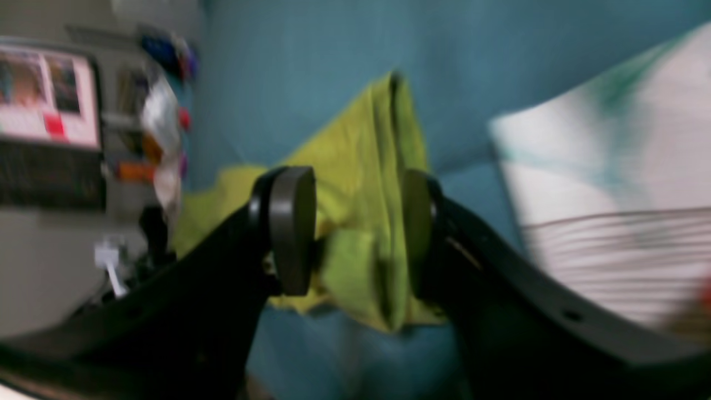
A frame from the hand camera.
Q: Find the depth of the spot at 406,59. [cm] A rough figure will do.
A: 15
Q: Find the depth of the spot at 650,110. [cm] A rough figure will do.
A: 8
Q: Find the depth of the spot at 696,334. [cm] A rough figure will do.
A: 7
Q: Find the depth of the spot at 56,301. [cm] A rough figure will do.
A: 112
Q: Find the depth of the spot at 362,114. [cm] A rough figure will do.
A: 17
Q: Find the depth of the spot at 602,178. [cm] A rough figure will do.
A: 9
